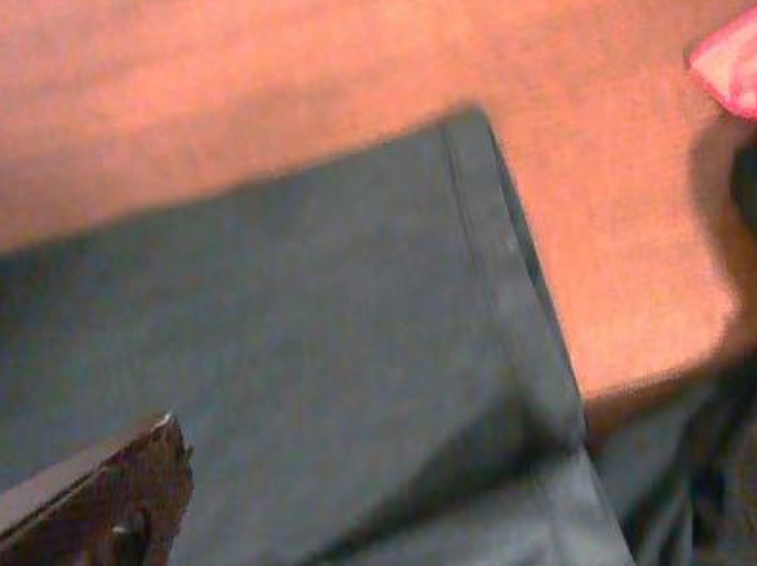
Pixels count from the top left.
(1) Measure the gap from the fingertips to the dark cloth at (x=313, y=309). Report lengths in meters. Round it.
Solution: Close to 0.24 meters.
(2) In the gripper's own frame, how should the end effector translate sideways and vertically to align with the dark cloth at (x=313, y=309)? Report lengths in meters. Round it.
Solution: You'd move 0.08 meters to the left and 0.10 meters down.
